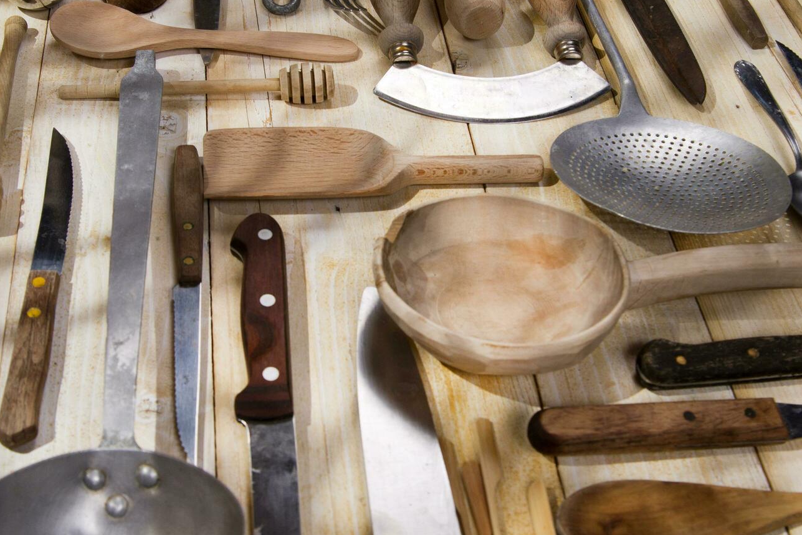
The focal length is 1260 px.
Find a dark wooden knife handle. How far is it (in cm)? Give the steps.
Location: (657, 427)
Endpoints: (528, 430), (783, 421)
Size in pixels = √((783 − 528)² + (430 − 421)²) = 255 px
Physical size ≈ 13.0 cm
Depth = focal length × physical size ÷ size in pixels = 1260 × 13.0 ÷ 255 = 64.2 cm
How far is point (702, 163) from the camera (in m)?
0.770
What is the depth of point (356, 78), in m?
0.824
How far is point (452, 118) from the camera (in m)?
0.797
